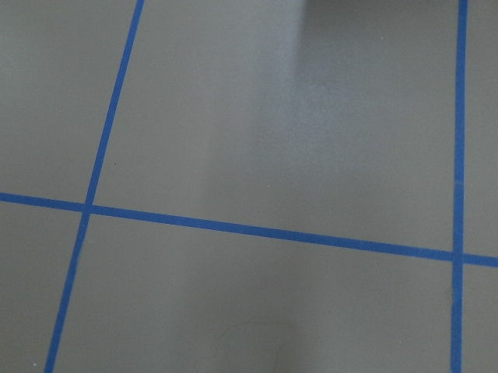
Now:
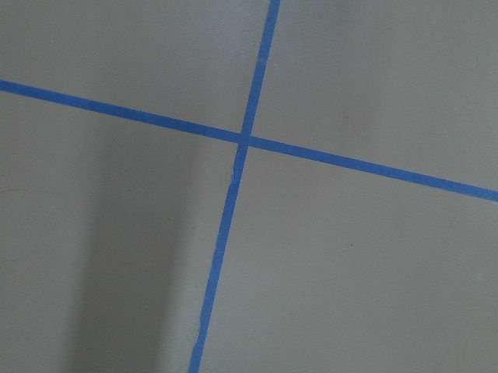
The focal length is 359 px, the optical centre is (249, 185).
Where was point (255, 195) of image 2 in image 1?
[477, 313]
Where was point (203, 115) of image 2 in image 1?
[411, 237]
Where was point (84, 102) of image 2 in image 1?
[300, 236]
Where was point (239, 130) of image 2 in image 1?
[450, 249]
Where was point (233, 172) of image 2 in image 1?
[450, 291]
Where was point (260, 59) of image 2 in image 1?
[455, 181]
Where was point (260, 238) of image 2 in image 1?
[491, 358]
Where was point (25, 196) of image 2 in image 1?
[254, 328]
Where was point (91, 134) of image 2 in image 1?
[309, 265]
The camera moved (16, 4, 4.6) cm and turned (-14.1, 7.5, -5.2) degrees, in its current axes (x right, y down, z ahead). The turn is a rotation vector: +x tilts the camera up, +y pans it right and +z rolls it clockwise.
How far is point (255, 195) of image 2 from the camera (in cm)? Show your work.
Match in image 1: (477, 313)
Lens distortion: small
Corrected for the turn = (477, 313) rotated by (14.1, -7.5, 5.2) degrees = (398, 230)
Shift in x = 398 - 255 = 143 px
Pixels from centre = 398 - 249 = 149 px
Depth = (focal length * move right - pixels from centre * move ahead) / shift = (359 * 16 - 149 * 4.6) / 143 = (5744 - 685.4) / 143 = 5058.6 / 143 = 35.4 cm
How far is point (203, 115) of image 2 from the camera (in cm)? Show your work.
Match in image 1: (411, 237)
Lens distortion: small
Corrected for the turn = (411, 237) rotated by (14.1, -7.5, 5.2) degrees = (355, 159)
Shift in x = 355 - 203 = 152 px
Pixels from centre = 355 - 249 = 106 px
Depth = (focal length * move right - pixels from centre * move ahead) / shift = (359 * 16 - 106 * 4.6) / 152 = (5744 - 487.6) / 152 = 5256.4 / 152 = 34.6 cm
